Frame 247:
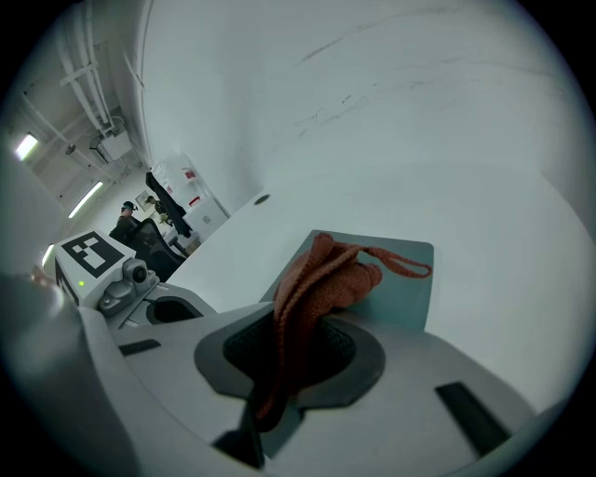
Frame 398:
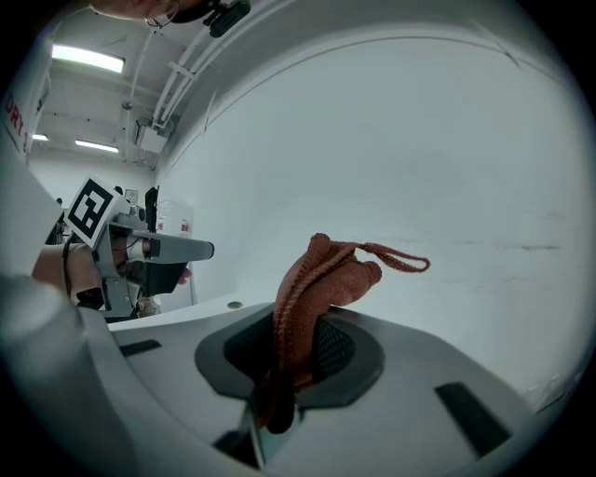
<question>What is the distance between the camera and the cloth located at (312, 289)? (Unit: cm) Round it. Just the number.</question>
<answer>8</answer>
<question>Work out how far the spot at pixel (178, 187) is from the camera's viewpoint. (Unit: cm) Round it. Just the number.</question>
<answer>145</answer>
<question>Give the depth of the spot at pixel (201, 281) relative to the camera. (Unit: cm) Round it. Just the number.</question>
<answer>94</answer>
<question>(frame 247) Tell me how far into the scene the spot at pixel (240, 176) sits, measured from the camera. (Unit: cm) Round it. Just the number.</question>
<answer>66</answer>
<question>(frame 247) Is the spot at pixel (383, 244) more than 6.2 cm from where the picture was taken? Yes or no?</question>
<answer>Yes.</answer>
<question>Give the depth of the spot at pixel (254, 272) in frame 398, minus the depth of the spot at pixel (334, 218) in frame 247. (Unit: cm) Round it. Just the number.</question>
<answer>40</answer>
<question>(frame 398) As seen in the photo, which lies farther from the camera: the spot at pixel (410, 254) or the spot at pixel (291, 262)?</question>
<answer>spot at pixel (291, 262)</answer>
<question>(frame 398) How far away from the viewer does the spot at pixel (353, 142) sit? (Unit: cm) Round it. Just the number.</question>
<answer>42</answer>
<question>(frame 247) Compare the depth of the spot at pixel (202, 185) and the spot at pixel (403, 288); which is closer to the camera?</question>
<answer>spot at pixel (403, 288)</answer>
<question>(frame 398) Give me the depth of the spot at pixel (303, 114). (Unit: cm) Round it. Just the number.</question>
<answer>53</answer>
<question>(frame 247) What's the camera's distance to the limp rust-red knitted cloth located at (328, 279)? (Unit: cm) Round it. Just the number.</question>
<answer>9</answer>
